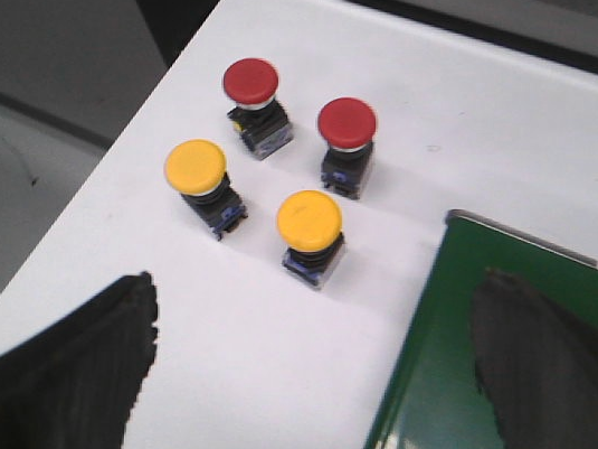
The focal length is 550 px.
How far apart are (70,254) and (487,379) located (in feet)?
1.15

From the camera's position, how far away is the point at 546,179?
39.2 cm

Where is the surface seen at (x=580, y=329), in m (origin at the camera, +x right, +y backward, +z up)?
(0.043, -0.085, -0.016)

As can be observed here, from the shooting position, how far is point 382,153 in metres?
0.41

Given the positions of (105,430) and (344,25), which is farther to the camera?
(344,25)

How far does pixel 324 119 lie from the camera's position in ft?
1.12

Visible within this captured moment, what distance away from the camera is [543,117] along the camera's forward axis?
41.4 cm

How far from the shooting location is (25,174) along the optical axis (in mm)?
1319

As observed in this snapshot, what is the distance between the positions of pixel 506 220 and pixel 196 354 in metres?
0.23

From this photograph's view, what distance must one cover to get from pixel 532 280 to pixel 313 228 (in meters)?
0.12

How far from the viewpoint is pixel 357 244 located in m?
0.38

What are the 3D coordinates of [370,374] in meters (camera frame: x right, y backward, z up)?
(0.045, -0.348, -0.092)

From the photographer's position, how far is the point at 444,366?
0.28m

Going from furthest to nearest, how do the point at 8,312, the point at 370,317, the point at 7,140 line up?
the point at 7,140 > the point at 8,312 > the point at 370,317

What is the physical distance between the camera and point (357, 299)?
0.37 meters

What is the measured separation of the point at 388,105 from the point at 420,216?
10.0 centimetres

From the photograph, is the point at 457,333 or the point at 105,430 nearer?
the point at 105,430

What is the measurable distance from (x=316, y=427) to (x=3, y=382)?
28.9 centimetres

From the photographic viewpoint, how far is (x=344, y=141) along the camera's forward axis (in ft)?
1.10

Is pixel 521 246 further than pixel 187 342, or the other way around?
pixel 187 342

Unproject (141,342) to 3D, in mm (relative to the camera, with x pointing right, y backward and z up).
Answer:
(-30, -108, -22)

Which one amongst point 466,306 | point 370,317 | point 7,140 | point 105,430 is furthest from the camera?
point 7,140

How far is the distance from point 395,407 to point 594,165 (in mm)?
244
